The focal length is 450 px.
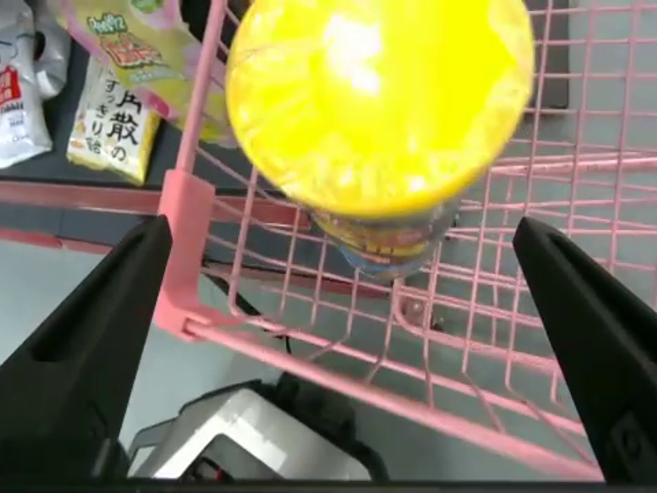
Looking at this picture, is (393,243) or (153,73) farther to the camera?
(153,73)

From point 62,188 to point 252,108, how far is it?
0.570 m

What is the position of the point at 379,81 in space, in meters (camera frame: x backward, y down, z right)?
(-0.094, -0.034, 0.010)

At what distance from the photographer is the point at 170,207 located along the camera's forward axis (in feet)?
0.693

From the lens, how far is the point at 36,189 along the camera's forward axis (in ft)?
1.932

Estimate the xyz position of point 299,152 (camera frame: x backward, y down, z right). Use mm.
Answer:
(-96, -20, -6)

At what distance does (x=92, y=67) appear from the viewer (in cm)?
52.9

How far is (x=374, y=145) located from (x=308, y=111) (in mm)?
16

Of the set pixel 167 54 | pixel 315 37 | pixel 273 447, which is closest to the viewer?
pixel 315 37

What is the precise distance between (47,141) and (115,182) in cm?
13.6

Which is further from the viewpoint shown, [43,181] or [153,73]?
[43,181]

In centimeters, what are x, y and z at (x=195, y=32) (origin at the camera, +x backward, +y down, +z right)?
(-31.9, -15.4, -9.6)

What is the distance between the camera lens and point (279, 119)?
0.320 feet

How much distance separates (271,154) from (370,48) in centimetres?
3.0

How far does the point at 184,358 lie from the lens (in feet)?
3.606

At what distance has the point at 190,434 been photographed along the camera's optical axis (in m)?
0.767

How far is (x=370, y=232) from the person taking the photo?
0.126 meters

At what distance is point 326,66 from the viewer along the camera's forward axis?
97mm

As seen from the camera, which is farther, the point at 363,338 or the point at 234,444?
the point at 363,338

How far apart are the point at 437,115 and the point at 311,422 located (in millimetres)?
718

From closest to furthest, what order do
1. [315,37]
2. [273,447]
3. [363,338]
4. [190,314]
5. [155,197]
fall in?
[315,37] → [190,314] → [155,197] → [273,447] → [363,338]

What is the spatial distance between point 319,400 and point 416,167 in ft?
2.838

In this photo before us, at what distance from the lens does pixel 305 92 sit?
3.82 inches
